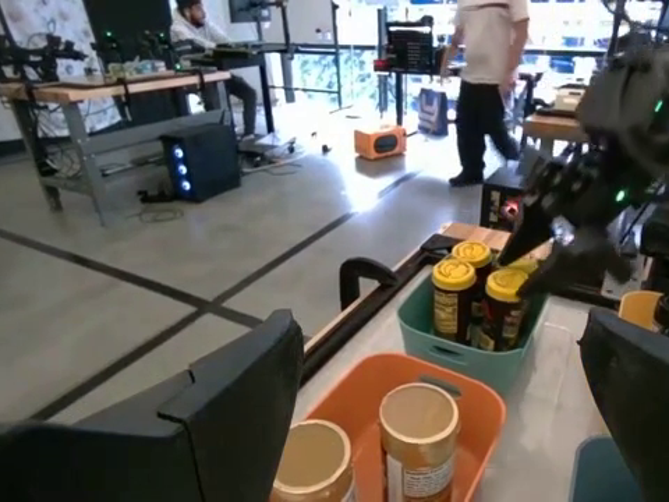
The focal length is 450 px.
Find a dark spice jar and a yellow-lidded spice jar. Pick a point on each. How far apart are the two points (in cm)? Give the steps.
Dark spice jar: pixel (502, 304), depth: about 50.5 cm
Yellow-lidded spice jar: pixel (418, 409), depth: about 33.7 cm
Gap across the image: about 11.7 cm
Depth gap = 50.5 - 33.7 = 16.8 cm
Total distance = sqrt(gap across the image^2 + depth gap^2) = sqrt(11.7^2 + 16.8^2) = 20.5 cm
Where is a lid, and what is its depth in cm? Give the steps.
Pixel: (453, 271)
Edge pixels: (432, 274), (474, 274)
Size in pixels = 474 - 432 = 42 px
Actual size: about 4.8 cm
Distance = focal length * actual size / size in pixels = 450 * 4.8 / 42 = 51.4 cm
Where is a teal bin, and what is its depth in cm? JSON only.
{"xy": [494, 368], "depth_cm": 45.5}
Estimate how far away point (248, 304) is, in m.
2.16
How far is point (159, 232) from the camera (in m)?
2.91
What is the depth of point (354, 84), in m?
4.67
